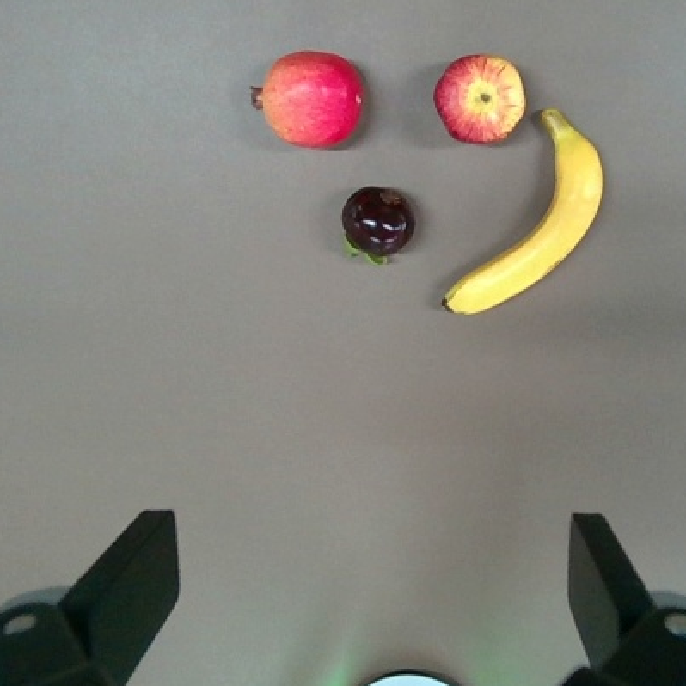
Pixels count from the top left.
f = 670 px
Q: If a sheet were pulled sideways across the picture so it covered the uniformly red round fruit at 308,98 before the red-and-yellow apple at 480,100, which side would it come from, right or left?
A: Left.
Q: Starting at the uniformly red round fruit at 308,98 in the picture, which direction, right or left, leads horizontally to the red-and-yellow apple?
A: Right.
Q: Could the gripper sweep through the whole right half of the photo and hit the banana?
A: Yes.
